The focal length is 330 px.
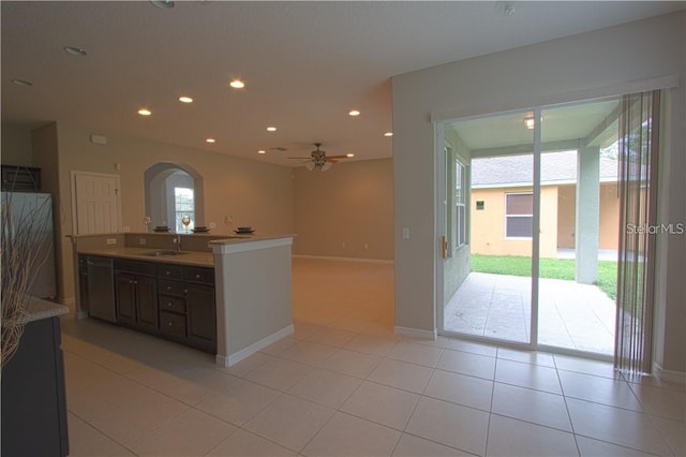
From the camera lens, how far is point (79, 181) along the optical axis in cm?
526

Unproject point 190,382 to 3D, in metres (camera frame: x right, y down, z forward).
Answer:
(-1.25, 1.26, 2.67)

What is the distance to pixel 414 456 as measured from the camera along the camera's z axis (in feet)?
6.02

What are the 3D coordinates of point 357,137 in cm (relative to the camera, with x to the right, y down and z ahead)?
(29, -179, 645)

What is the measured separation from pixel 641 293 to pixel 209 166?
7584 mm

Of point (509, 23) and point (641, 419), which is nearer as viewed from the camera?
point (641, 419)

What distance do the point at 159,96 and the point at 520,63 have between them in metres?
4.05

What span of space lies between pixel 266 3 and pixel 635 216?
10.9ft

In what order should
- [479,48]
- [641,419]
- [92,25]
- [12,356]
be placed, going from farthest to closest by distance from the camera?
[479,48] → [92,25] → [641,419] → [12,356]

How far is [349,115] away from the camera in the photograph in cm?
495

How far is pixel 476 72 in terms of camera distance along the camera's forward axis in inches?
125

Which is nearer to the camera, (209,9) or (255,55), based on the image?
(209,9)

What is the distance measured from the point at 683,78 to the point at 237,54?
3619 mm

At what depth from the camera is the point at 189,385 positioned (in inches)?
103

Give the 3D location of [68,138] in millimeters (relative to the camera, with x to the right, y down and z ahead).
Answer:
(-4344, -1414, 5148)

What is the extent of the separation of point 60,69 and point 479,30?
3996mm

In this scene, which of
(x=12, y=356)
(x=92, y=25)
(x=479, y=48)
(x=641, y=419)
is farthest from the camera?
(x=479, y=48)

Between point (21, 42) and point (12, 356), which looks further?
point (21, 42)

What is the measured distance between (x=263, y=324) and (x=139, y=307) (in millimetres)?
1467

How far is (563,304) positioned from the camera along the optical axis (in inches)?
141

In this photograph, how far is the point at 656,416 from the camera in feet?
7.05

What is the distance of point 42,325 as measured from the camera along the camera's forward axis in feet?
5.36

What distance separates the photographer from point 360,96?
414cm
